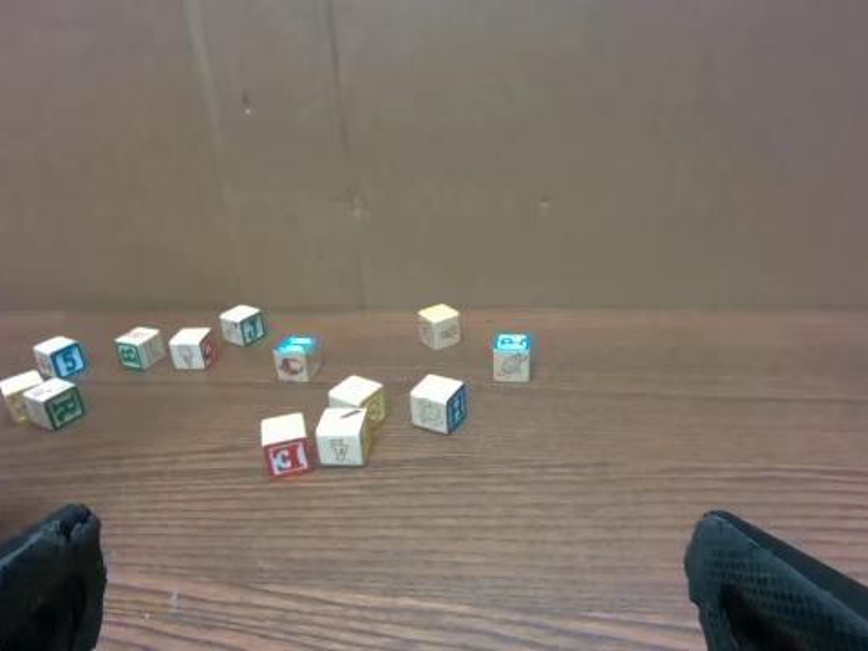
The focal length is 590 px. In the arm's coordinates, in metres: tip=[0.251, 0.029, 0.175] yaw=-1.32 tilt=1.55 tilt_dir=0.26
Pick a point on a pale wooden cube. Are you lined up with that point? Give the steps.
Pale wooden cube: at (440, 391)
Spot straight below the gripper: below the image
Error right in the image ≈ 0.008 m
Error up in the image ≈ 0.298 m
Image right, in the arm's axes = (cos(yaw), sin(yaw)) = (cos(-1.32), sin(-1.32)) = (0.248, -0.969)
Image up, in the arm's axes = (-sin(yaw), cos(yaw)) = (0.969, 0.248)
Move = error right * image right + error up * image up = 0.008 * (0.248, -0.969) + 0.298 * (0.969, 0.248) = (0.291, 0.066) m
Goal = tip + move = (0.251, 0.029) + (0.291, 0.066) = (0.542, 0.095) m
Length of the move = sqrt(0.291^2 + 0.066^2) = 0.298 m
Lined up (within 0.02 m)? 0.298 >= 0.02, so no
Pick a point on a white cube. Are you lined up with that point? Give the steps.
White cube: at (344, 433)
Spot straight below the gripper: below the image
Error right in the image ≈ -0.058 m
Error up in the image ≈ 0.253 m
Image right, in the arm's axes = (cos(yaw), sin(yaw)) = (cos(-1.32), sin(-1.32)) = (0.248, -0.969)
Image up, in the arm's axes = (-sin(yaw), cos(yaw)) = (0.969, 0.248)
Move = error right * image right + error up * image up = -0.058 * (0.248, -0.969) + 0.253 * (0.969, 0.248) = (0.231, 0.119) m
Goal = tip + move = (0.251, 0.029) + (0.231, 0.119) = (0.482, 0.148) m
Length of the move = sqrt(0.231^2 + 0.119^2) = 0.260 m
Lined up (within 0.02 m)? 0.260 >= 0.02, so no
